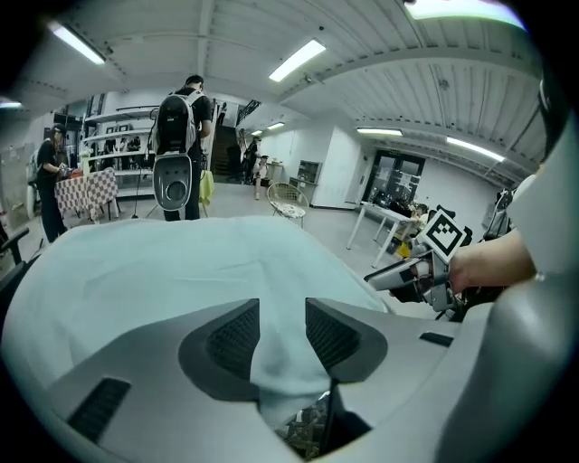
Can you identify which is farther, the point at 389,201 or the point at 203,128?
the point at 389,201

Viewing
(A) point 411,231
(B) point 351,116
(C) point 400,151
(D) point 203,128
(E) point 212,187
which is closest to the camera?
(D) point 203,128

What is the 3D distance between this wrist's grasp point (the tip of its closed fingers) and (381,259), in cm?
242.5

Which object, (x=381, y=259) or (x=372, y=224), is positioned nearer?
(x=381, y=259)

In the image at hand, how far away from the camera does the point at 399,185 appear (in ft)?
12.820

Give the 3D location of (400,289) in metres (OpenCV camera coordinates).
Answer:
(0.199, 0.102, 0.188)

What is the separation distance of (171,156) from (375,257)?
2862mm

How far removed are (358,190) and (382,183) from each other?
98.0 cm

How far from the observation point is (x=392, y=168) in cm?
403.0

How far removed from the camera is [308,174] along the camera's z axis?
3842 millimetres

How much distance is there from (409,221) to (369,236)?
4.012 ft

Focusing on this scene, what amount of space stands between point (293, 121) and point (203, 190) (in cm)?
455.8

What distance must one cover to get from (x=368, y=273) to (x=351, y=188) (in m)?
3.800

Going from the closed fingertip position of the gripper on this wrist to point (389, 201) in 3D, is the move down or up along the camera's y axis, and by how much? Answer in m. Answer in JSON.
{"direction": "up", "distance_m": 0.594}

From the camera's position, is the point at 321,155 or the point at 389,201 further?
the point at 321,155

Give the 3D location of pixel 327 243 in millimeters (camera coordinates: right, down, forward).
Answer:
(649, 190, 2087)

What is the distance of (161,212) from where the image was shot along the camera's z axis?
186.2 centimetres

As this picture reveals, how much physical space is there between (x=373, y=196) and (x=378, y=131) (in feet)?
7.526

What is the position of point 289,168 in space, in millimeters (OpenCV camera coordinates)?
(87, -2279, 4658)

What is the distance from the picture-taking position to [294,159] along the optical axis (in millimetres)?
4393

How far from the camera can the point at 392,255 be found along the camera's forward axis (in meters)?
2.183

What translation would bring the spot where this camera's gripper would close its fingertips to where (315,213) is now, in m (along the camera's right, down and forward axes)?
(0.720, -0.508, 3.298)

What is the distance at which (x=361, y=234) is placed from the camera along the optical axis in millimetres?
2785

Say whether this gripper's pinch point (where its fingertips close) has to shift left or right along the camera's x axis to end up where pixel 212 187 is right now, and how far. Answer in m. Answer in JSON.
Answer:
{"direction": "left", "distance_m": 1.090}

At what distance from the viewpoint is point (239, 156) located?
12.459ft

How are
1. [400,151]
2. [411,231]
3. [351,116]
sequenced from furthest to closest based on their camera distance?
[400,151] > [351,116] > [411,231]

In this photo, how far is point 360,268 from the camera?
5.404 feet
